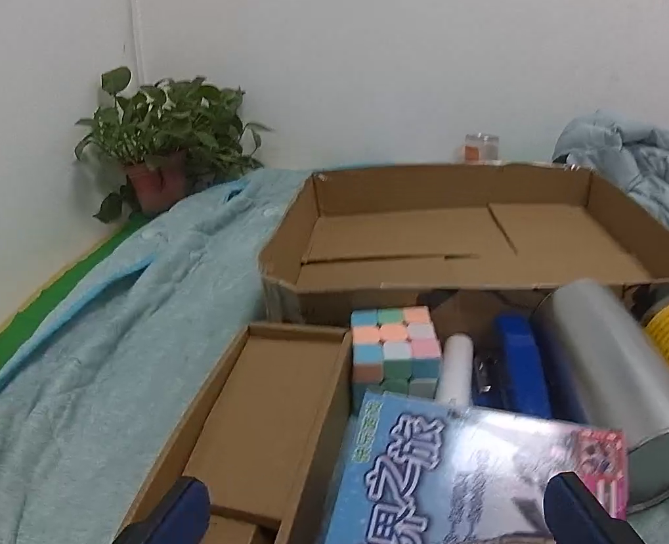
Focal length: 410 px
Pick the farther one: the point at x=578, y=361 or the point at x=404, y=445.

point at x=578, y=361

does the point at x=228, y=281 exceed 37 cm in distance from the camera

Yes.

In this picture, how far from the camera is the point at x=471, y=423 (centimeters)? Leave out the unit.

19.2

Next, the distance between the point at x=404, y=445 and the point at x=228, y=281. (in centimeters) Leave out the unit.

42.8

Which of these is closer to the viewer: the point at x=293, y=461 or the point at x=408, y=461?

point at x=408, y=461

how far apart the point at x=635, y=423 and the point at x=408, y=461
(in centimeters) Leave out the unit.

15.6

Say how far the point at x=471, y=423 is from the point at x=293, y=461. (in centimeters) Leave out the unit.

11.7

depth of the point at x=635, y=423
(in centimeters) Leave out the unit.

19.3

